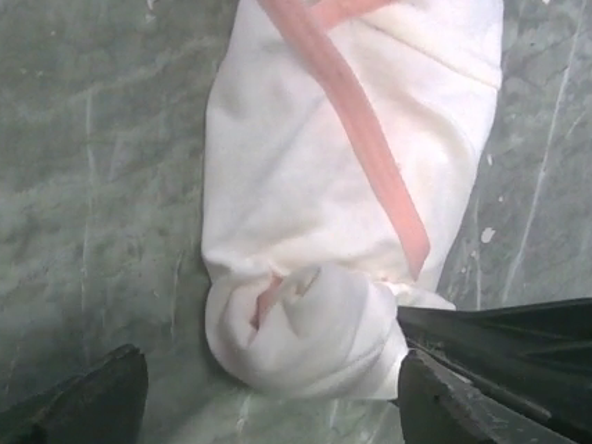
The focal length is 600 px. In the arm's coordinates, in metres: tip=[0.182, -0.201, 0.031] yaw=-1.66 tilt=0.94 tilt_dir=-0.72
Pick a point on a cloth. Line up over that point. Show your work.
Cloth: pixel (351, 106)
Going straight down, the gripper lands at: (250, 350)
Offset right in the picture ≈ 0.030 m
Offset up in the picture ≈ 0.063 m
Picture right, in the arm's axes = (cos(yaw), sin(yaw)) = (cos(-1.66), sin(-1.66)) = (-0.089, -0.996)
Picture up, in the arm's axes = (-sin(yaw), cos(yaw)) = (0.996, -0.089)
Move = offset right * picture right + offset up * picture up = 0.030 * (-0.089, -0.996) + 0.063 * (0.996, -0.089) = (0.060, -0.035) m
Target = tip + move = (0.182, -0.201) + (0.060, -0.035) = (0.242, -0.236) m
Distance to move = sqrt(0.060^2 + (-0.035)^2) = 0.069 m
Lined up before moving (within 0.02 m)? 0.069 >= 0.02, so no
